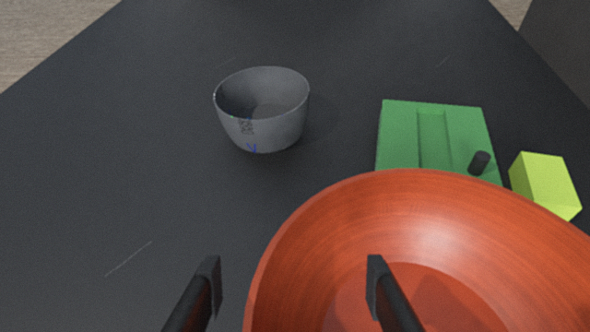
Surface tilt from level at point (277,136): 82°
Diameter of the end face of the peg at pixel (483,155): 0.012 metres
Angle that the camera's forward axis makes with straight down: 43°
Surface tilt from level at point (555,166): 0°
